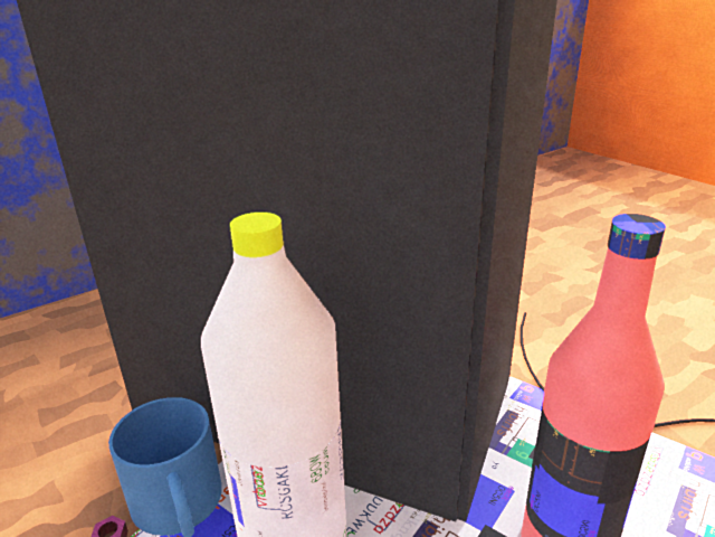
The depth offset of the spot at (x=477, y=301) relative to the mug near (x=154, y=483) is -7.4 cm.
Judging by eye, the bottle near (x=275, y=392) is 35.0 cm from the camera.
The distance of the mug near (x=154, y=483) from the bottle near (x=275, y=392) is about 20.7 cm.
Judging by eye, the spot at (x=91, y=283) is 89.8 cm from the camera.
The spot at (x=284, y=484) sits 38.8 cm from the camera.
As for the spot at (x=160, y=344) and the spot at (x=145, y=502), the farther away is the spot at (x=160, y=344).
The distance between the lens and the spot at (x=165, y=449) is 57.1 cm.
